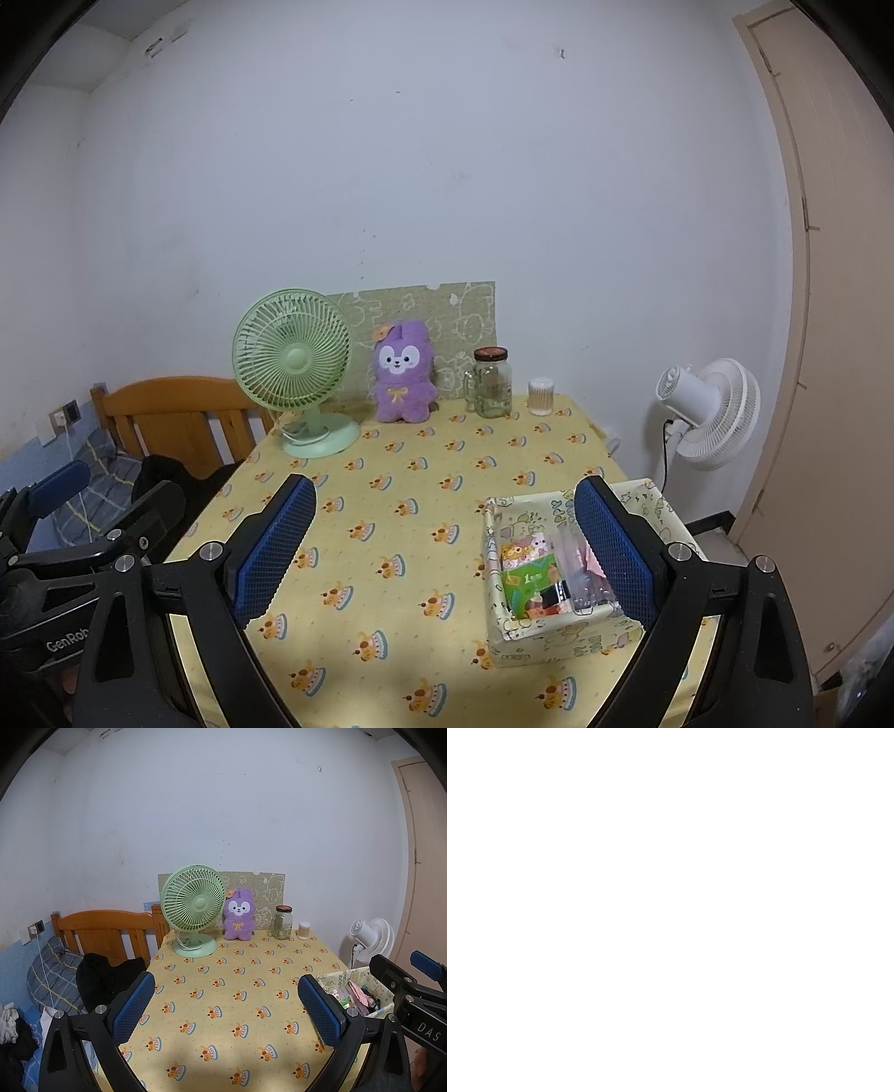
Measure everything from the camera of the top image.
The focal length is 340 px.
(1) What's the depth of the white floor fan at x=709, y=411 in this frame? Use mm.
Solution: 639mm.
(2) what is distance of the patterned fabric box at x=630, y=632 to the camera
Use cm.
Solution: 21.6cm.
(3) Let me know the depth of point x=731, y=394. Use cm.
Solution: 59.5cm.
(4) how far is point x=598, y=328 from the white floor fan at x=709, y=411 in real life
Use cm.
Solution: 35.2cm.
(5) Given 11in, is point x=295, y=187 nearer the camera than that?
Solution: No.
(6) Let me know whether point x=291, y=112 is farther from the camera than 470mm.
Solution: Yes.
